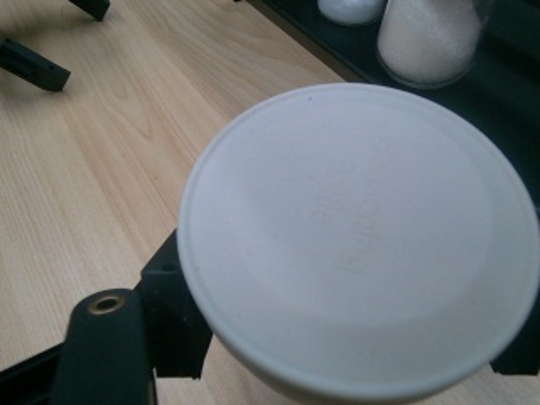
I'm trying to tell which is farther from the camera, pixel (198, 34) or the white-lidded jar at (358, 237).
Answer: Pixel (198, 34) lies farther out.
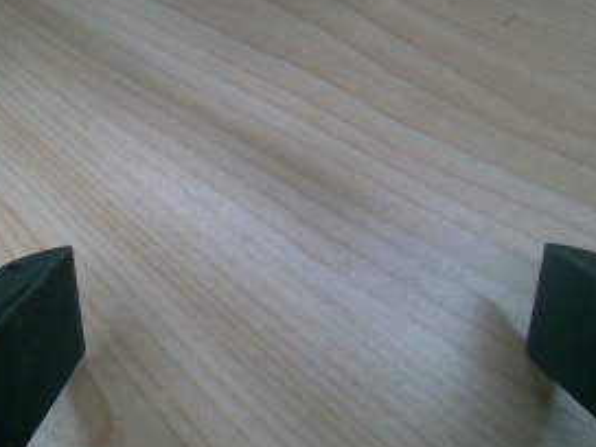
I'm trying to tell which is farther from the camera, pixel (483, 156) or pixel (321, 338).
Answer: Pixel (483, 156) lies farther out.
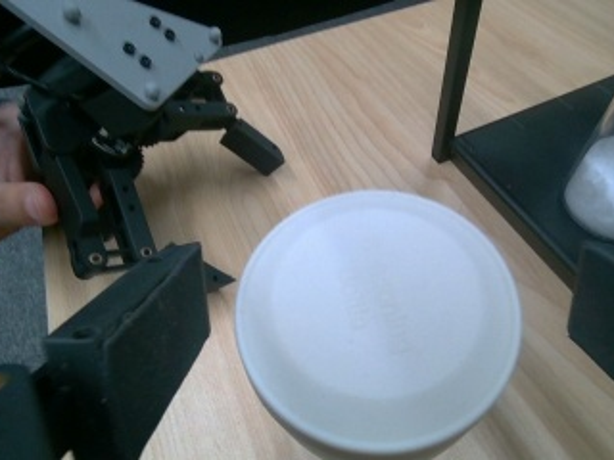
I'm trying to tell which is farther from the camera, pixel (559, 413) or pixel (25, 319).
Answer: Pixel (25, 319) lies farther out.
